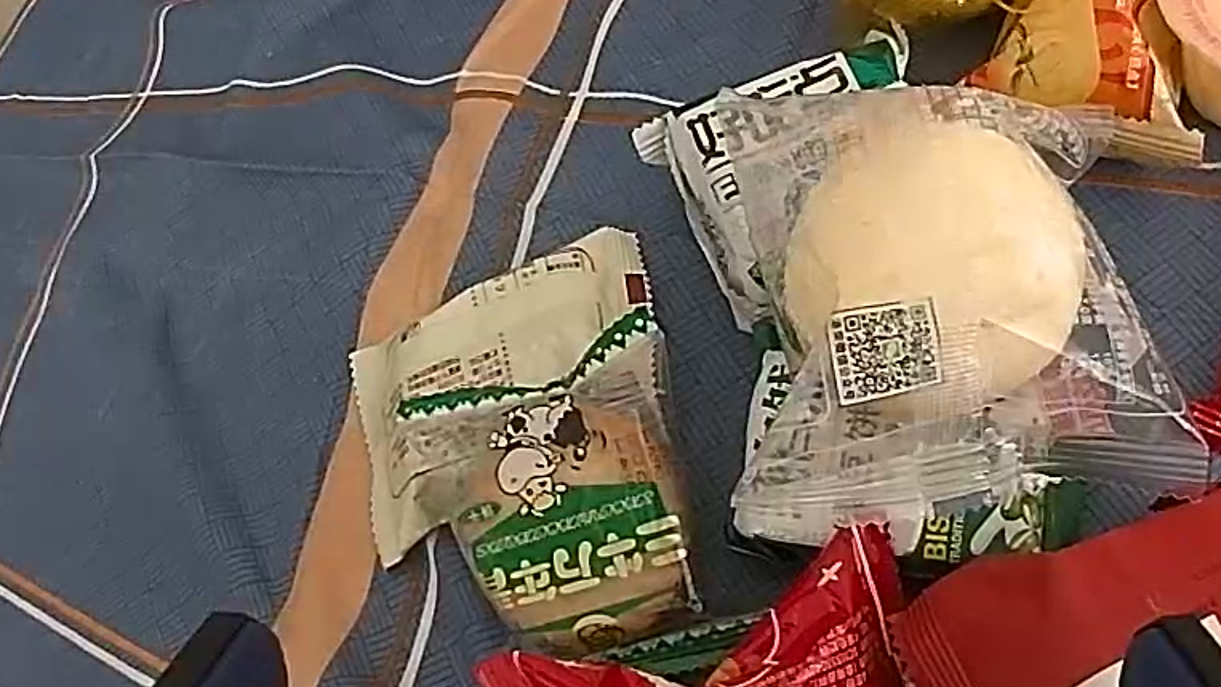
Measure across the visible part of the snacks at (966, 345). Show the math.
Actual span ≈ 8.0 cm
Edge pixels: (960, 89), (971, 513)
Apparent span = √((971 - 960)² + (513 - 89)²) = 424 px
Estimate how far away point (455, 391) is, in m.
0.218
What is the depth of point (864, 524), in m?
0.180
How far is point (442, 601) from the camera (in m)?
0.227
